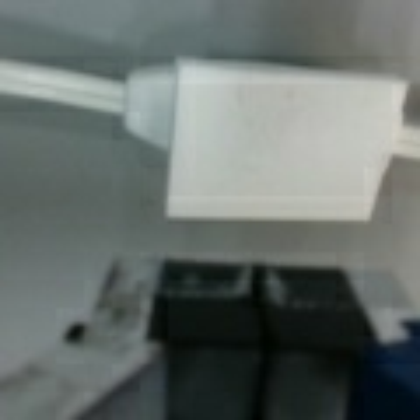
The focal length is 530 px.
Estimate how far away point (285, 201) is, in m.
0.108
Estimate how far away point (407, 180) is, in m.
0.133
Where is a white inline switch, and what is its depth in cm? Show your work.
Position in the image: (271, 145)
Edges: (155, 140), (397, 140)
Apparent span = 397 - 155 = 242 px
Actual span ≈ 4.8 cm
Depth = focal length * actual span / apparent span = 530 * 4.8 / 242 = 10.5 cm
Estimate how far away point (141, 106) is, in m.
0.110
